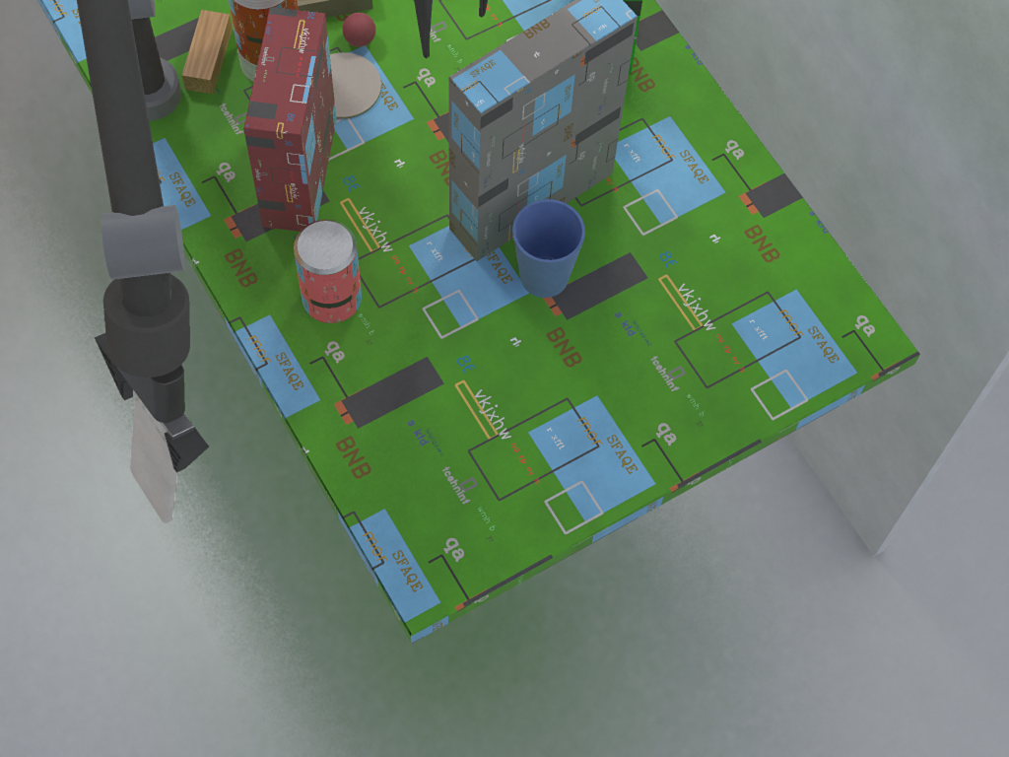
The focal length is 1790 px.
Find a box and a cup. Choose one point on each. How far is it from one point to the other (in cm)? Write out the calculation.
Box: pixel (291, 118), depth ≈ 184.0 cm
Cup: pixel (547, 240), depth ≈ 198.6 cm
Difference across the image ≈ 29.0 cm
Depth difference = 198.6 - 184.0 = 14.6 cm
Distance = √(difference across the image² + depth difference²) = √(29.0² + 14.6²) = 32.5 cm
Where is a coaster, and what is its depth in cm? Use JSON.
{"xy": [354, 84], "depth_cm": 209.9}
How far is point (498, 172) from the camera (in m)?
1.864
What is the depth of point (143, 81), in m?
2.024
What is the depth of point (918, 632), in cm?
277.8
